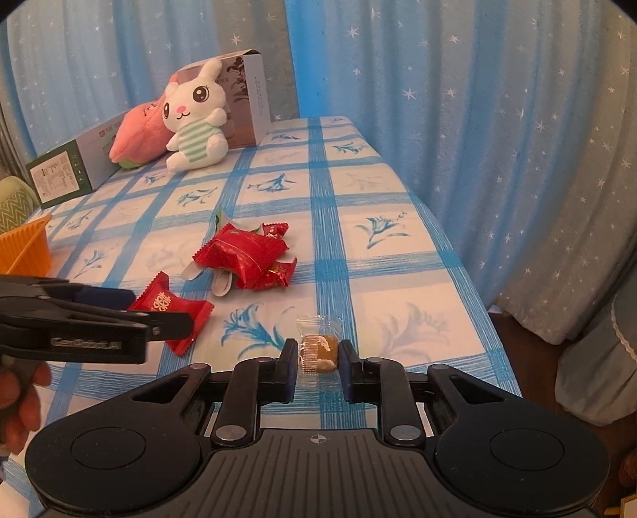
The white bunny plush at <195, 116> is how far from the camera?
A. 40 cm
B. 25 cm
A
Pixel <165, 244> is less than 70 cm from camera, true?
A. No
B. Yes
B
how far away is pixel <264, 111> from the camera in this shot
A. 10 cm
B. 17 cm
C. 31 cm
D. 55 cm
D
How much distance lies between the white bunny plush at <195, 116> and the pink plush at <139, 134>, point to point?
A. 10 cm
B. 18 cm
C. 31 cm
B
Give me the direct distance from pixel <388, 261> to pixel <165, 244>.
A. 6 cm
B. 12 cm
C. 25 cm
C
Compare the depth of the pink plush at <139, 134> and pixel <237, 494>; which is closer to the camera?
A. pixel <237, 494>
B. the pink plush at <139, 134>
A
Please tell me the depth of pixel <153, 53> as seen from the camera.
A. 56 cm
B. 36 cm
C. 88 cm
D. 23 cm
A
